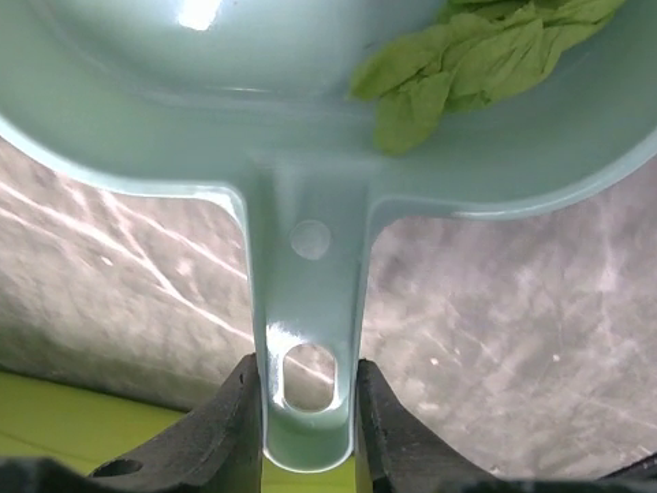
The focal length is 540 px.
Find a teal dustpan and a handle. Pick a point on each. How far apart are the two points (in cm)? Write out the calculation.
Teal dustpan: at (168, 85), depth ~ 12.3 cm
Handle: at (308, 210), depth ~ 10.9 cm
Gap across the image ~ 4.6 cm
Depth gap = 12.3 - 10.9 = 1.4 cm
Distance = sqrt(gap across the image**2 + depth gap**2) = sqrt(4.6**2 + 1.4**2) = 4.8 cm
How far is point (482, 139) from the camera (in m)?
0.116
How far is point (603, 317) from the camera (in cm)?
17.5
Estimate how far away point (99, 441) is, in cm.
23.5
